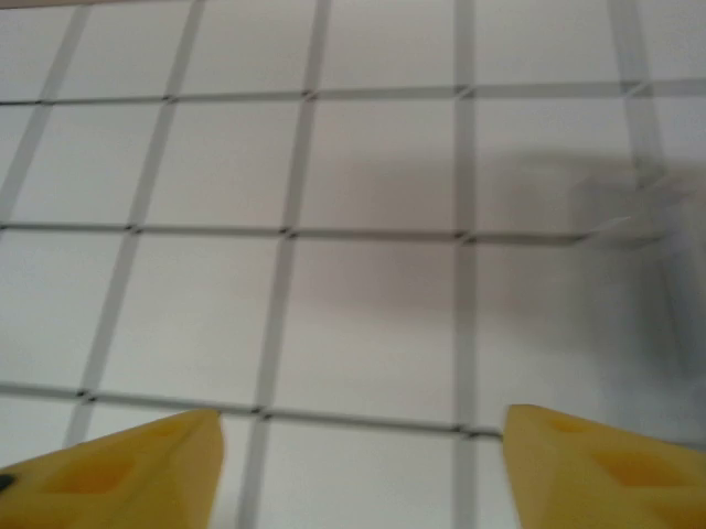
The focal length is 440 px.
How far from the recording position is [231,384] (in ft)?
0.745

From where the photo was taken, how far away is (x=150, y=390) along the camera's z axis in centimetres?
23.1

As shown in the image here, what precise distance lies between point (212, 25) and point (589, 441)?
0.356 m

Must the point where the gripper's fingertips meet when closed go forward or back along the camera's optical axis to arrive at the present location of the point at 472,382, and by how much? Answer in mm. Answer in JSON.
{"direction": "forward", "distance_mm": 119}

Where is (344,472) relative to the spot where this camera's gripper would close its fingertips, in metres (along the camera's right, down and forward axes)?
(-0.006, 0.062, 0.112)

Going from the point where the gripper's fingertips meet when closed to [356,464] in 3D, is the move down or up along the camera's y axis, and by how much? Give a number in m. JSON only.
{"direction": "down", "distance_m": 0.058}

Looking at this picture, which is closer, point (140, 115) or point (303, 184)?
point (303, 184)

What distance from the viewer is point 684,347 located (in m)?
0.205

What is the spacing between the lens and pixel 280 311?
237 millimetres

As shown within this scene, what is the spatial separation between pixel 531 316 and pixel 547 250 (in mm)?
38

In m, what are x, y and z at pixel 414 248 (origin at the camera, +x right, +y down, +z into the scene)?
(0.034, -0.011, 0.241)

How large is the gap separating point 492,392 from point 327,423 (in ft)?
0.269

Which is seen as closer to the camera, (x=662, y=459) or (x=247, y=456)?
(x=662, y=459)

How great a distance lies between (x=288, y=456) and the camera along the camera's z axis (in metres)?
0.211

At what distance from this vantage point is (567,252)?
0.229 metres

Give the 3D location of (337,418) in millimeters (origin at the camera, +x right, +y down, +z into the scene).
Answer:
(-8, 74, 214)

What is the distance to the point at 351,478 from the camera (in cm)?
20.4

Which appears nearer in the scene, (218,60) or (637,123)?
(637,123)

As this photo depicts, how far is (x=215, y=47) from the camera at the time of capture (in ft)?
1.027

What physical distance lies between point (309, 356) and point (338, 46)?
211 millimetres

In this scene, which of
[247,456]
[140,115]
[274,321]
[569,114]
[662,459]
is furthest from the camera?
[140,115]

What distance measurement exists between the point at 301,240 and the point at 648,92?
0.732 ft

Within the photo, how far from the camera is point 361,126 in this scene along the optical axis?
273 millimetres

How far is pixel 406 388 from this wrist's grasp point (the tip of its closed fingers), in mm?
127

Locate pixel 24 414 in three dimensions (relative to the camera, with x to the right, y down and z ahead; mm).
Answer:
(-179, 80, 235)

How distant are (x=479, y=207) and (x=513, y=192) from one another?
2.1cm

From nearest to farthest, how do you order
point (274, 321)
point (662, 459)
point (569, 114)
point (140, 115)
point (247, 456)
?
point (662, 459)
point (247, 456)
point (274, 321)
point (569, 114)
point (140, 115)
